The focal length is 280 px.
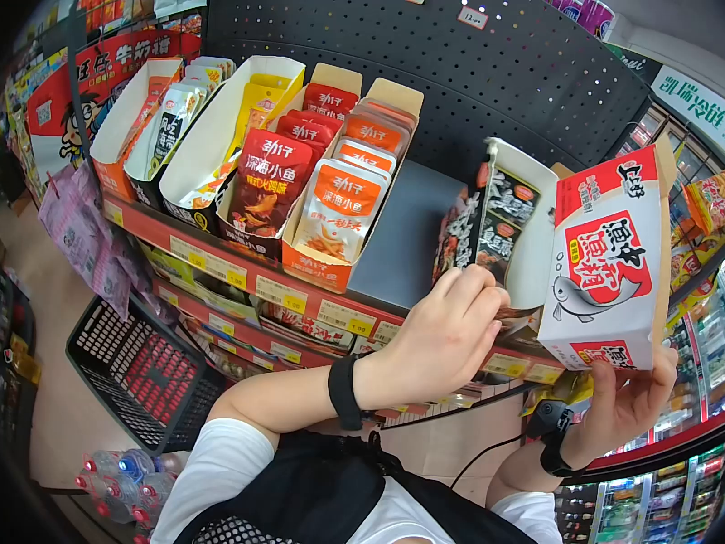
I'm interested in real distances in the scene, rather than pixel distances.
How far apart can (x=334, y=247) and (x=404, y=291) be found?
0.298ft

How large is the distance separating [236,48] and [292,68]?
19.9cm

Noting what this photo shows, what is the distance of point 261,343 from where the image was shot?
49.5cm

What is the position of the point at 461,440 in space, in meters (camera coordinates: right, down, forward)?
(0.520, 0.938, 1.265)

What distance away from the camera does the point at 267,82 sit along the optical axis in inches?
11.69

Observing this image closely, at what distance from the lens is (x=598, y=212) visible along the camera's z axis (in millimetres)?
165

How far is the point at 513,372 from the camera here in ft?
1.006

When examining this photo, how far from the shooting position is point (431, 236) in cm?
35.0

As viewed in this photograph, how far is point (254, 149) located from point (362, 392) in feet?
0.771

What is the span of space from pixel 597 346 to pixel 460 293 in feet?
0.361

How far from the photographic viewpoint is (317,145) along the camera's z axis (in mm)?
275

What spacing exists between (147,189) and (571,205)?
446mm

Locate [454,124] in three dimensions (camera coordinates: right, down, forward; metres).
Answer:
(0.139, -0.227, 0.371)

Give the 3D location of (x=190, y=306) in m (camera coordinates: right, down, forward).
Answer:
(-0.355, 0.076, 0.495)

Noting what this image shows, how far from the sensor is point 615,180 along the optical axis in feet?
0.519

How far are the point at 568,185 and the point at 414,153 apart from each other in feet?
0.918

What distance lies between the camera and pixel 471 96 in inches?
12.80

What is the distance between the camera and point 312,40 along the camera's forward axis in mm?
308
